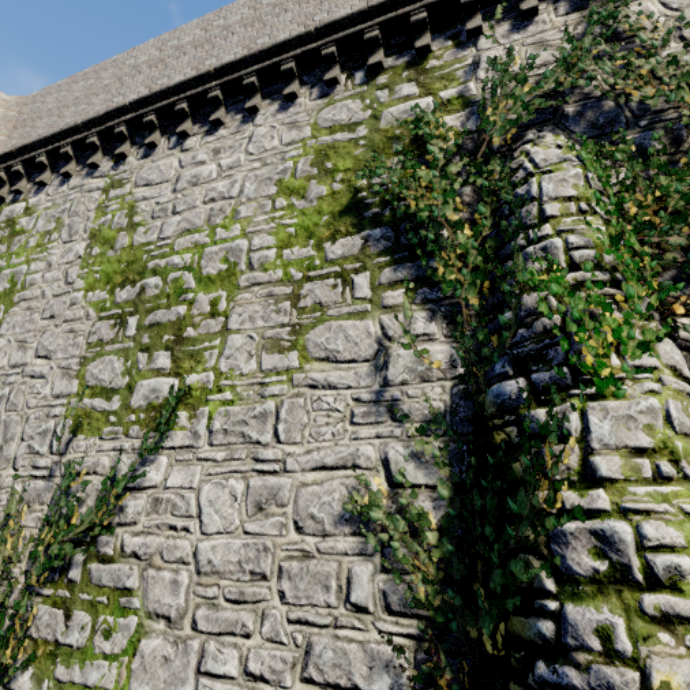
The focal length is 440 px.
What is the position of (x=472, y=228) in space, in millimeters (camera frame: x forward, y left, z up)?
(6455, -1943, 1785)

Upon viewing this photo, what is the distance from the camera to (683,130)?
5898 millimetres

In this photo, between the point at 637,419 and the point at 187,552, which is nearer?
the point at 637,419

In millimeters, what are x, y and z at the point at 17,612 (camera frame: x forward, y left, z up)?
(7783, 5442, -4419)

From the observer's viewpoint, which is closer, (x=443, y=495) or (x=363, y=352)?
(x=443, y=495)

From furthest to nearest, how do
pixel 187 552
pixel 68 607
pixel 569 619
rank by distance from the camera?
pixel 68 607 > pixel 187 552 > pixel 569 619

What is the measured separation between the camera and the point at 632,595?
385cm

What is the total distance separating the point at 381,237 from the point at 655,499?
203 inches

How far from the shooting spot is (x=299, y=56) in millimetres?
9304

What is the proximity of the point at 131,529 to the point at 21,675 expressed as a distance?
2.67m

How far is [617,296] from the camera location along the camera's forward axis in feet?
16.1

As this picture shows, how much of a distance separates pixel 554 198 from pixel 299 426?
4898 millimetres

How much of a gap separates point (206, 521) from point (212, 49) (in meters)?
10.8

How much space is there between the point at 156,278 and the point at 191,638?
6403 mm

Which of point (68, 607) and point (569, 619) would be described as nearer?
point (569, 619)

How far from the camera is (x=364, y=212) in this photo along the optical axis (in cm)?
765

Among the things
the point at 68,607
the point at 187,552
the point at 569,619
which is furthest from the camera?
the point at 68,607

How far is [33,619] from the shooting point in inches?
300

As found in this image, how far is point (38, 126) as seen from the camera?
41.8 feet

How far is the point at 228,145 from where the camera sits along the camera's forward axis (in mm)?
9796

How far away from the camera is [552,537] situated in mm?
4280

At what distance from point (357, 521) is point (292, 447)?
1.45m

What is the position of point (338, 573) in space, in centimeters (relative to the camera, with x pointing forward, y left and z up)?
(592, 7, -295)
